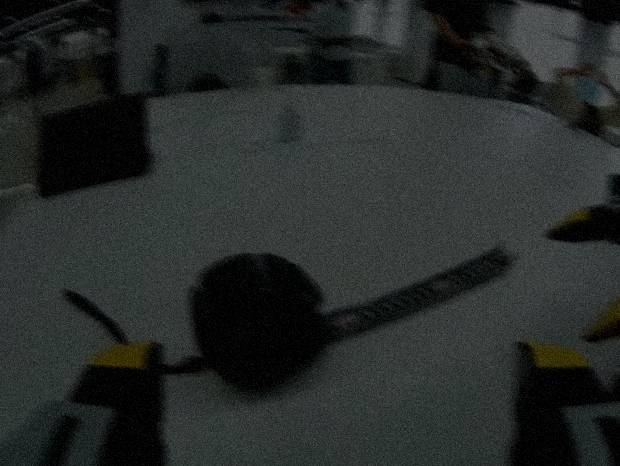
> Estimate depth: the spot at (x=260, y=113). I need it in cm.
Depth: 74.7 cm.
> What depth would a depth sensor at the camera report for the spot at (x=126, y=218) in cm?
It's about 35.9 cm away.
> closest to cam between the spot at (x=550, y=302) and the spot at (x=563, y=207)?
Going with the spot at (x=550, y=302).
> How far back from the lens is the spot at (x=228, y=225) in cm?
Maybe 35.8 cm.
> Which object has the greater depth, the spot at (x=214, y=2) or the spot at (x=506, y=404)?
That would be the spot at (x=214, y=2).
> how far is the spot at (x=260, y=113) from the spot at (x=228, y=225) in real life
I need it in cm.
My estimate is 49.2 cm.
